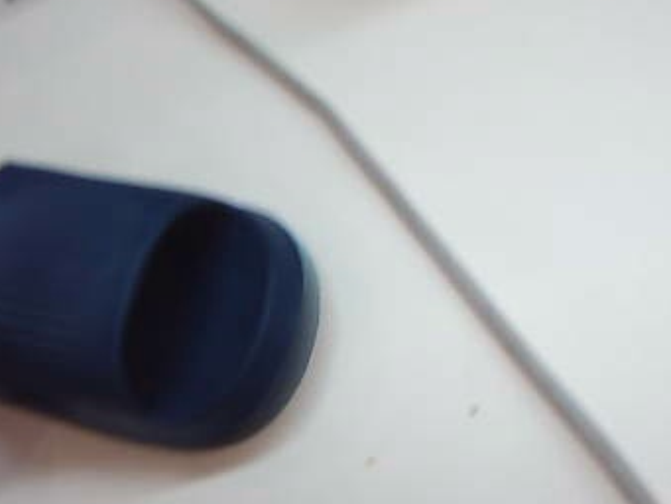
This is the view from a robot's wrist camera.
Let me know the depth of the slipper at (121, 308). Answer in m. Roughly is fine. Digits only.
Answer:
0.34
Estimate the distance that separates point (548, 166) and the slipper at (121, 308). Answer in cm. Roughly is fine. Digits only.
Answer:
17
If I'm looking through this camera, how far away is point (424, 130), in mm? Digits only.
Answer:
383
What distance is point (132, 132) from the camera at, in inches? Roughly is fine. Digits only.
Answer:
19
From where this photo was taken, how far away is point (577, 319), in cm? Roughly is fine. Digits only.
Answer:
31
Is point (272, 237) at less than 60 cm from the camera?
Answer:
Yes.
